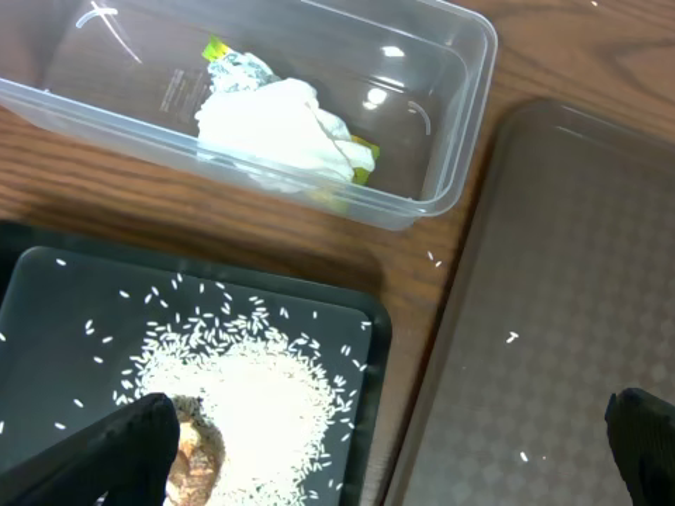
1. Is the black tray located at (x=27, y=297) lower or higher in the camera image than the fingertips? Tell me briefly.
The black tray located at (x=27, y=297) is higher in the camera image.
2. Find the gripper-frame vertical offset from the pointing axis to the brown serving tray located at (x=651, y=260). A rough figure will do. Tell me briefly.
It's 95 mm down in the gripper's frame.
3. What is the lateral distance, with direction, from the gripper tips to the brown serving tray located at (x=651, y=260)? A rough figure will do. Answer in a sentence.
I need to move sideways to line up with the brown serving tray located at (x=651, y=260), and the move is 209 mm to the right.
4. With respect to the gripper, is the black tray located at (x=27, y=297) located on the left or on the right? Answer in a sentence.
Aligning the TCP with the black tray located at (x=27, y=297) requires a shift to the left.
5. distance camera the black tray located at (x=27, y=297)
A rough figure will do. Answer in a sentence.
The estimated depth of the black tray located at (x=27, y=297) from the camera is 308 mm.
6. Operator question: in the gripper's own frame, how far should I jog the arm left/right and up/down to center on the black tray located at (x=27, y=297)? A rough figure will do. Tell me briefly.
Move 250 mm to the left and 90 mm down.
